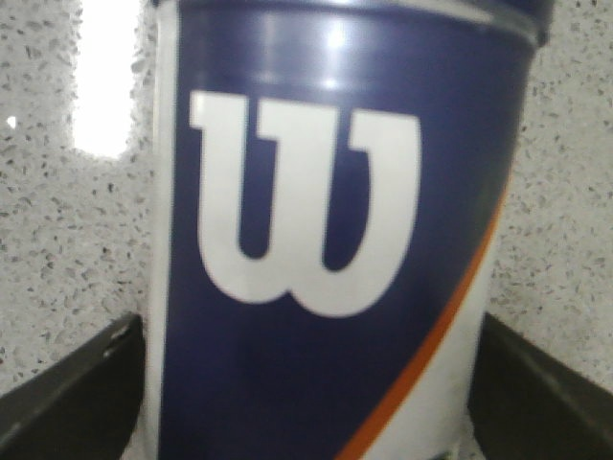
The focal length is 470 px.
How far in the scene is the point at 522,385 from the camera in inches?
3.43

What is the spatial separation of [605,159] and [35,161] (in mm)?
175

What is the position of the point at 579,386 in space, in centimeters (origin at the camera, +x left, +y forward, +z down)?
(-4.7, 8.0, 2.8)

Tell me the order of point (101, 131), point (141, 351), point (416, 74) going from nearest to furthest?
point (416, 74) → point (141, 351) → point (101, 131)

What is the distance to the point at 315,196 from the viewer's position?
66 millimetres

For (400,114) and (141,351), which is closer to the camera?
(400,114)

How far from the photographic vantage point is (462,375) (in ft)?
0.277

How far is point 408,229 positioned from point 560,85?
0.112m

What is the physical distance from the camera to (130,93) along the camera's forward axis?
0.127 meters

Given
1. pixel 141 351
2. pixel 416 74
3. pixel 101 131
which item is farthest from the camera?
pixel 101 131

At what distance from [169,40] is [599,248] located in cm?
15.9

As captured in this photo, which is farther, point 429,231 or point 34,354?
point 34,354

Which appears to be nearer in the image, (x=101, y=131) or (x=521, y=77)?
(x=521, y=77)

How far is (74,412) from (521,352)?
0.268 feet

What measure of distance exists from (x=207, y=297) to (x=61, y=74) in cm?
8.4

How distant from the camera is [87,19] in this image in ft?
0.398

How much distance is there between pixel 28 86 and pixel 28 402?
8.3 cm

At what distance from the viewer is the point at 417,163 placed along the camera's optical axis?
67 millimetres

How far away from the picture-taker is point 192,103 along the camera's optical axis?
0.231 ft

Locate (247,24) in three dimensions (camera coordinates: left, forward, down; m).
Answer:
(0.007, 0.064, -0.026)

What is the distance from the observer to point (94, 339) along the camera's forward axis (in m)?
0.098

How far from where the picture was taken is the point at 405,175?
6.7cm

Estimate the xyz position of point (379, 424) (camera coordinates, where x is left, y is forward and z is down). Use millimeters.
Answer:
(-12, 77, 33)
